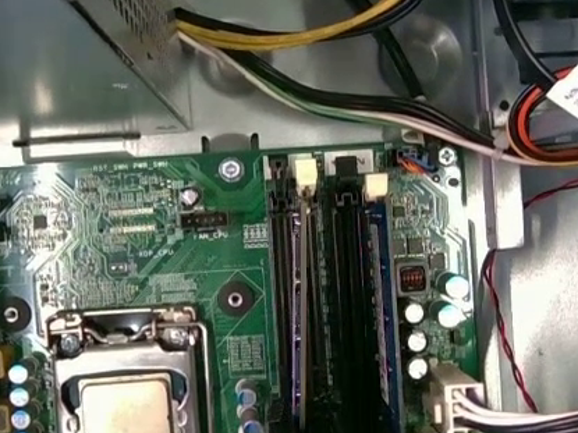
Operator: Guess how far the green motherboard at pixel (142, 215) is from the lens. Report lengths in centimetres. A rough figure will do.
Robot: 18
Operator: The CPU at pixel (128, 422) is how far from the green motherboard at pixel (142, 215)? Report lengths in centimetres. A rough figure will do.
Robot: 7
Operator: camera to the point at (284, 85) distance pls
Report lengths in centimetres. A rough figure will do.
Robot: 18
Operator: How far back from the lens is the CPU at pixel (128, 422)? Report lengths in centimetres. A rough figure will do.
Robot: 18
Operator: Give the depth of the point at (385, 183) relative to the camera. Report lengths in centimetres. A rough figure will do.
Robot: 17
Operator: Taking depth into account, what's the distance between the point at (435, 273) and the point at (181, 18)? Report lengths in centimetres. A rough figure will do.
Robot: 12
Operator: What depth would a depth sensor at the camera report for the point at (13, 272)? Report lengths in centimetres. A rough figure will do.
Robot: 18
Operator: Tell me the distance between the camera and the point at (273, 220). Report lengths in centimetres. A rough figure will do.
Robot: 18
